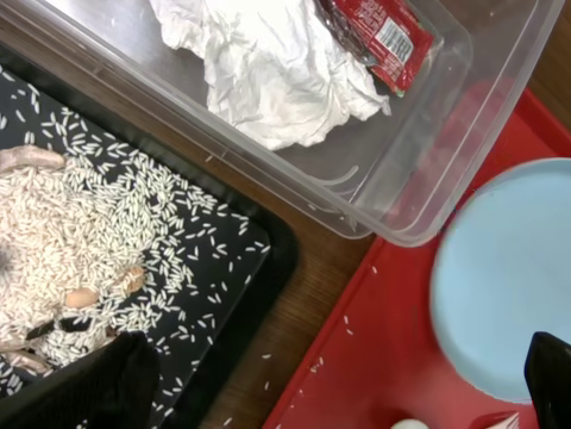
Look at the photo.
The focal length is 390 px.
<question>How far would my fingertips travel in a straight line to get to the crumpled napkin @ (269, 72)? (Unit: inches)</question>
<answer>7.8</answer>
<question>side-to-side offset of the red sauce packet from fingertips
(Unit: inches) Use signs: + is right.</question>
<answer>0.9</answer>
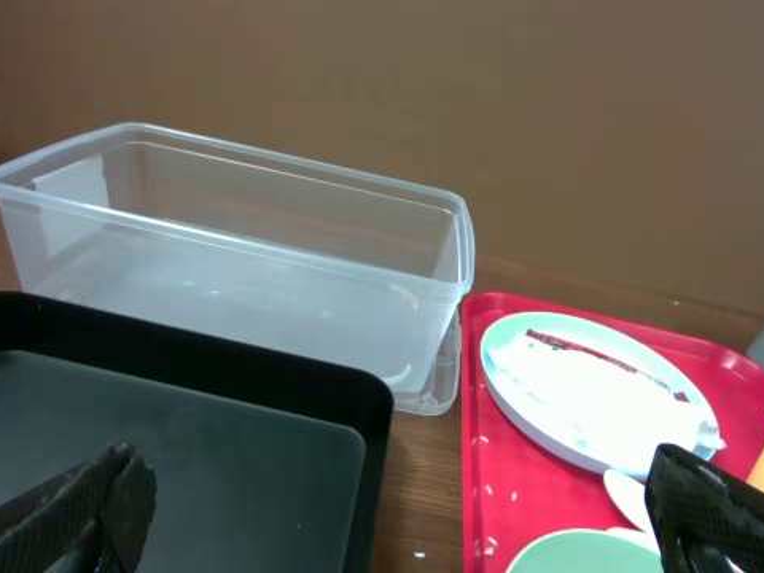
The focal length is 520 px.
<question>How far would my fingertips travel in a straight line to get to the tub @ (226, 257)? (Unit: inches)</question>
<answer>9.8</answer>
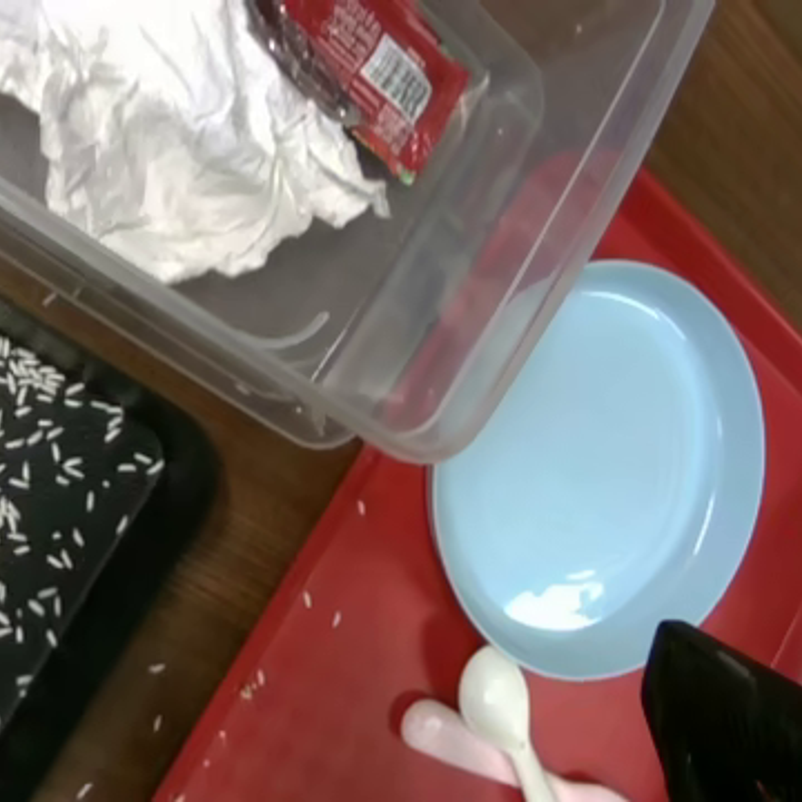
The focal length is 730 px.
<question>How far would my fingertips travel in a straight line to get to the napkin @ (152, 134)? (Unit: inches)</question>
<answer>7.8</answer>
